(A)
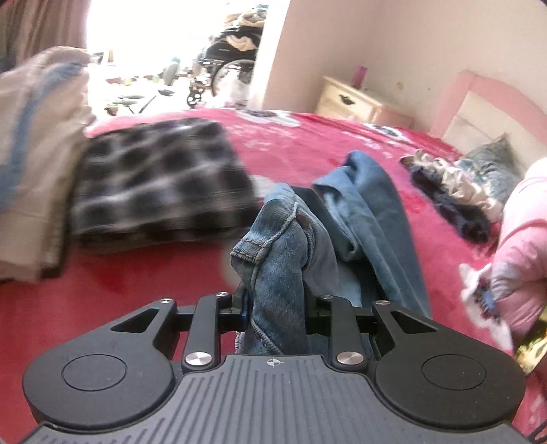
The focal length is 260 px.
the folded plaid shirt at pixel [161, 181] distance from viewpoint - 29 cm
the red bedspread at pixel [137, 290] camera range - 24 cm
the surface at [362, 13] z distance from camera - 128 cm
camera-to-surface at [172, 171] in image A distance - 30 cm
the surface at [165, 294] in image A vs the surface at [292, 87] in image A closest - the surface at [165, 294] in image A
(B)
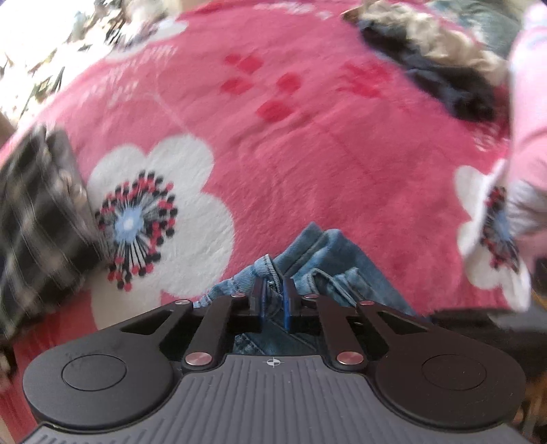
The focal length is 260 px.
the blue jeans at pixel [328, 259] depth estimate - 20 cm
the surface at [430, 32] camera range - 30 cm
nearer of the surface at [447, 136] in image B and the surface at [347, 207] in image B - the surface at [347, 207] in image B
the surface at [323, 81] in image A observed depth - 158 cm
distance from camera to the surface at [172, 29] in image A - 154 cm
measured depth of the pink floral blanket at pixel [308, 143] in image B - 29 cm
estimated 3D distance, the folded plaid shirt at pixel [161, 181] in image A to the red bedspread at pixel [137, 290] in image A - 13 cm
